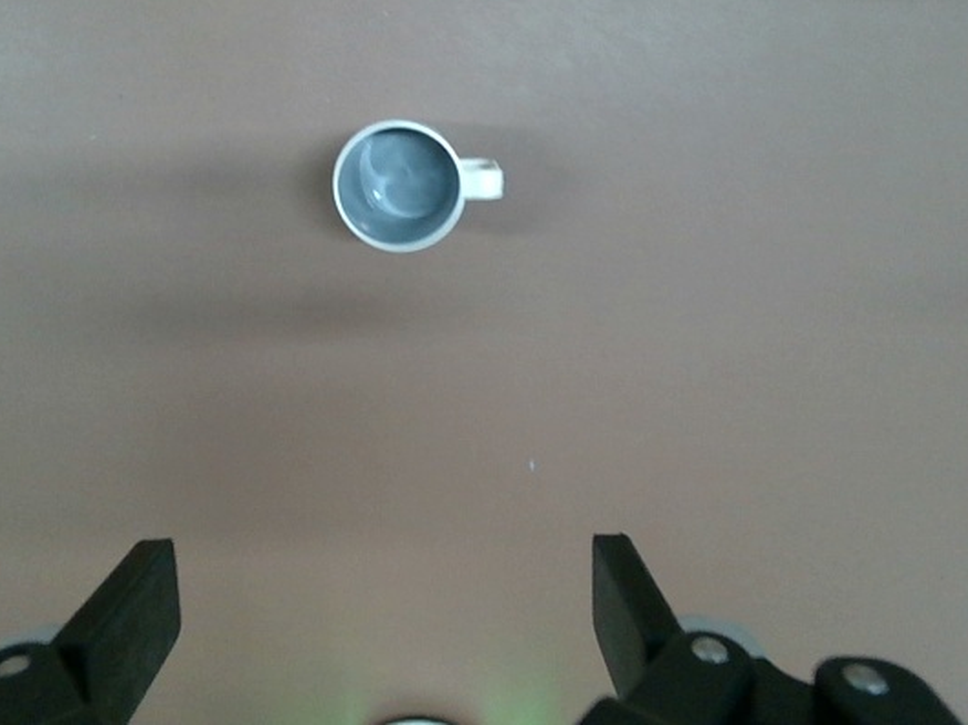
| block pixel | Not in view |
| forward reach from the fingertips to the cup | 15.1 inches |
